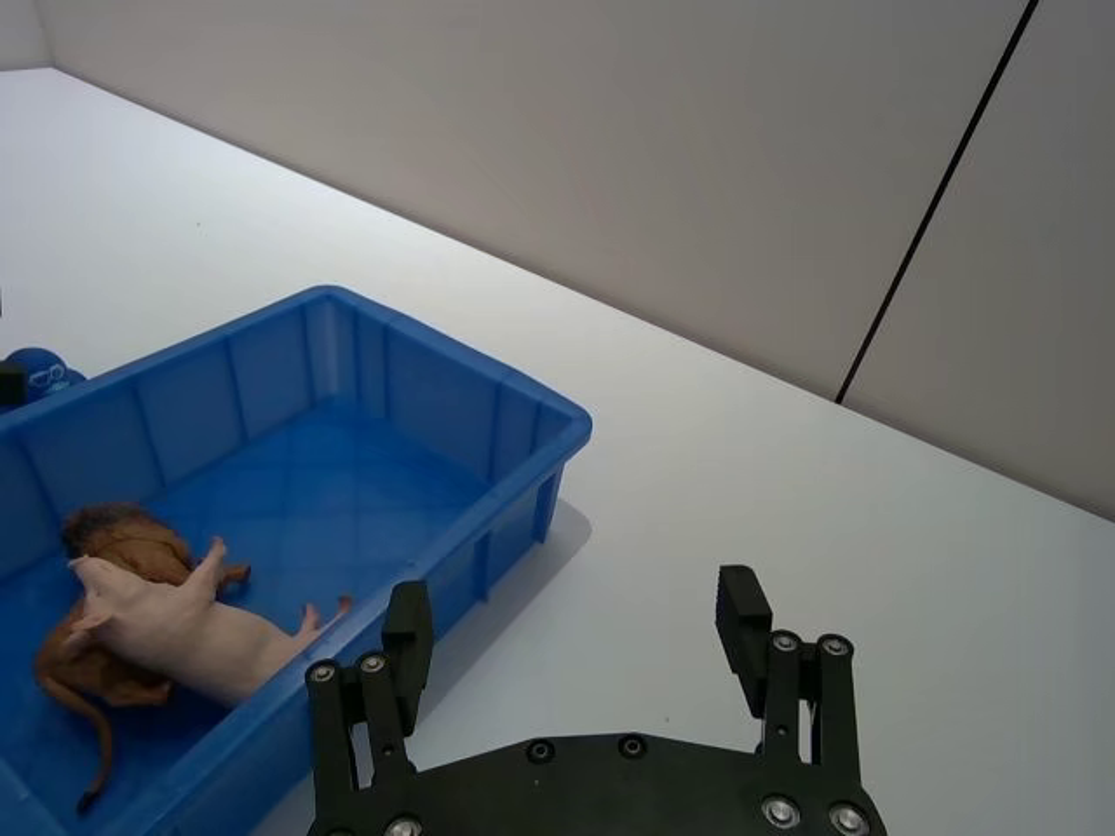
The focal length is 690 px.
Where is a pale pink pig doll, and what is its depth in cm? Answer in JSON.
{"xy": [211, 645], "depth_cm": 23.6}
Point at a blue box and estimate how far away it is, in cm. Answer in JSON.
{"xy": [361, 453], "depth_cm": 37.3}
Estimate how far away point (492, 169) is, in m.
0.57
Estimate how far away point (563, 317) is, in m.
0.52
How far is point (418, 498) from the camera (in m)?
0.36
